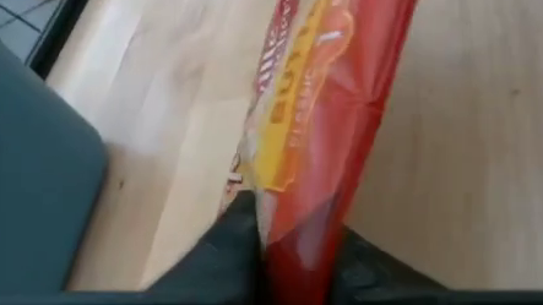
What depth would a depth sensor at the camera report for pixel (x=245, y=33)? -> It's about 24cm away.
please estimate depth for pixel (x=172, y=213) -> About 20cm.
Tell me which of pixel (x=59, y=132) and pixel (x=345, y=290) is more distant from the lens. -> Pixel (x=59, y=132) is deeper.
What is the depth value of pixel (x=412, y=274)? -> Approximately 7cm.
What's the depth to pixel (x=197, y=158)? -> It's 21cm away.
